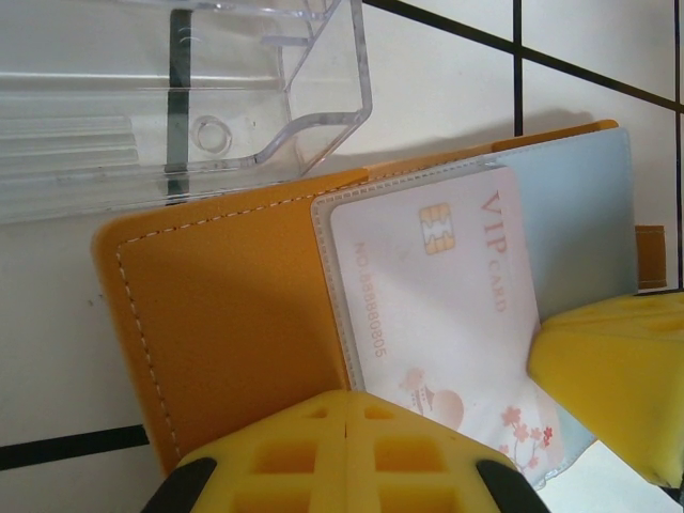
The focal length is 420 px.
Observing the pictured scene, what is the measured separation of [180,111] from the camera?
8.3 centimetres

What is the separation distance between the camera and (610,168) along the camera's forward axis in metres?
0.13

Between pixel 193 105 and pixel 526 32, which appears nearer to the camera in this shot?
pixel 193 105

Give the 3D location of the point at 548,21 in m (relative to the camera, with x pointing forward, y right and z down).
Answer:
(0.138, 0.069, -0.078)

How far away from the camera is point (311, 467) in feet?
0.23

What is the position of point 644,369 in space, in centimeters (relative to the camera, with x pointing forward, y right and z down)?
(8.9, 6.5, 2.4)

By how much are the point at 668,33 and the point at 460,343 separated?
172 mm

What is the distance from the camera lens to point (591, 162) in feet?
0.40

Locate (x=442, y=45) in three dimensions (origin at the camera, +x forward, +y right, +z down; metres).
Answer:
(0.116, 0.029, -0.059)

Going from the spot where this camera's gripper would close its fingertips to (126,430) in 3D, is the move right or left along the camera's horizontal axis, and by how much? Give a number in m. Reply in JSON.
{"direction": "left", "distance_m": 0.041}

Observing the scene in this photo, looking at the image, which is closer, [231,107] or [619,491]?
[231,107]

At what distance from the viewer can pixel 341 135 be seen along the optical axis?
10.1cm

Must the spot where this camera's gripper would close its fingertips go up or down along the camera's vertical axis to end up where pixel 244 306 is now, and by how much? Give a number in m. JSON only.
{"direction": "up", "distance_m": 0.025}

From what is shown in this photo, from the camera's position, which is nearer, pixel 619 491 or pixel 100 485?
pixel 100 485

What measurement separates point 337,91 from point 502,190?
4.8 cm

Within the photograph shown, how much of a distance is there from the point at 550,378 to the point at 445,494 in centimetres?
6.3

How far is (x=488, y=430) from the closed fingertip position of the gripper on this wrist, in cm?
4.0

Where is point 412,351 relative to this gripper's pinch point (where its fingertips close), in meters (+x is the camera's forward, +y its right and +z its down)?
(0.002, 0.015, -0.013)

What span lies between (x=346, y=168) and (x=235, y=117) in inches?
1.11

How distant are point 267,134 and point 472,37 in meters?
0.07

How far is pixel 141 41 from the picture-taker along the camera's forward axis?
0.261 ft

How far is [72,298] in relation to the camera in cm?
7.5

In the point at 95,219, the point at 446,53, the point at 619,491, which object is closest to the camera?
the point at 95,219

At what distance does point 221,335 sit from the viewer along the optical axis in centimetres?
7.7

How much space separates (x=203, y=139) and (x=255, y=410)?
55 millimetres

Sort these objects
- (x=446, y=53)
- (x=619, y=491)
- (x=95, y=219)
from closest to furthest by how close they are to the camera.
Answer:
1. (x=95, y=219)
2. (x=446, y=53)
3. (x=619, y=491)

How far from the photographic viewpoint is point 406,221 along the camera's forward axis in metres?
0.09
